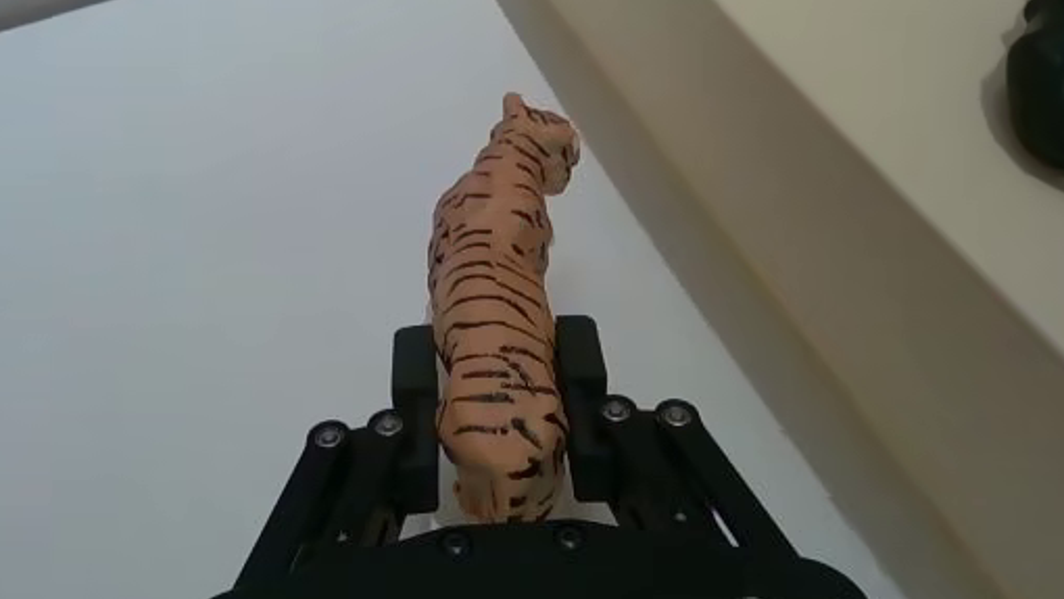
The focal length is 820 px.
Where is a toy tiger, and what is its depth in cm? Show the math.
Pixel: (499, 299)
Endpoints: (430, 305), (551, 311)
Size in the image = √((551 − 430)² + (311 − 305)²) = 121 px
Physical size ≈ 2.5 cm
Depth = focal length × physical size / size in the image = 820 × 2.5 / 121 = 16.9 cm
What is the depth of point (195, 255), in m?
0.23
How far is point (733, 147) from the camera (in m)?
0.20
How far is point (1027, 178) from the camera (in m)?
0.23
